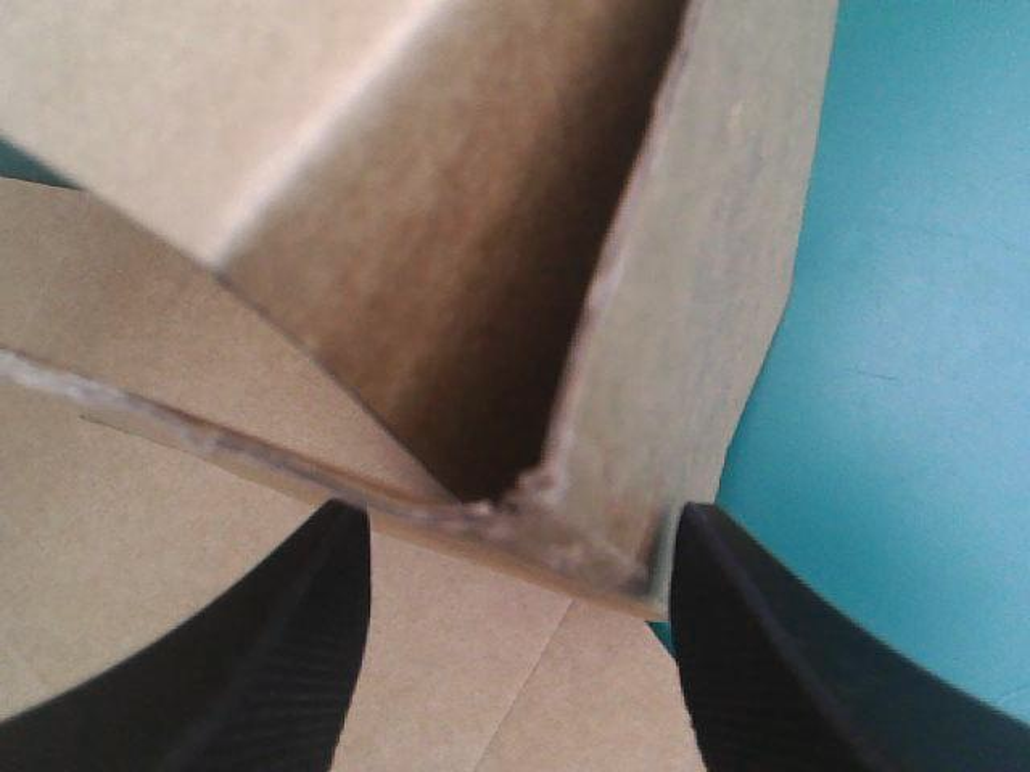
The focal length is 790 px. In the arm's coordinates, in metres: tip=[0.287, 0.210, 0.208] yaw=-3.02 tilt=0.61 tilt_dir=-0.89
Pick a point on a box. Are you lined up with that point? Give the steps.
Box: pixel (177, 531)
Going straight down, the gripper lands at: (658, 514)
Error right in the picture ≈ -0.186 m
Error up in the picture ≈ -0.015 m
Picture right, in the arm's axes = (cos(yaw), sin(yaw)) = (cos(-3.02), sin(-3.02)) = (-0.993, -0.121)
Picture up, in the arm's axes = (-sin(yaw), cos(yaw)) = (0.121, -0.993)
Move = error right × picture right + error up × picture up = -0.186 × (-0.993, -0.121) + (-0.015) × (0.121, -0.993) = (0.183, 0.037) m
Goal = tip + move = (0.287, 0.210) + (0.183, 0.037) = (0.470, 0.247) m
Distance to move = √(0.183² + 0.037²) = 0.187 m
Lined up (within 0.02 m)? 0.187 ≥ 0.02, so no
